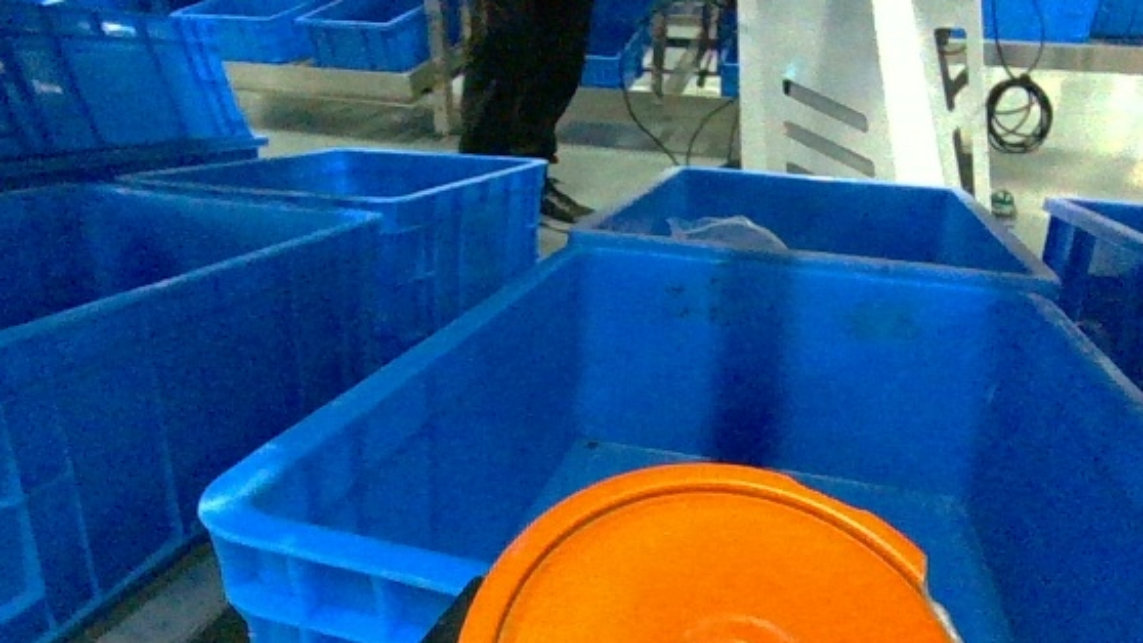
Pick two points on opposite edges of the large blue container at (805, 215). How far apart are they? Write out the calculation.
True span ≈ 36.4 cm
Endpoints: (644, 193), (1023, 246)
Span in pixels = sqrt((1023 - 644)^2 + (246 - 193)^2) = 383 px
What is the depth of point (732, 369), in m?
0.620
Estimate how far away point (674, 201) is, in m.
0.954
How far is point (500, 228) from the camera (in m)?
0.977
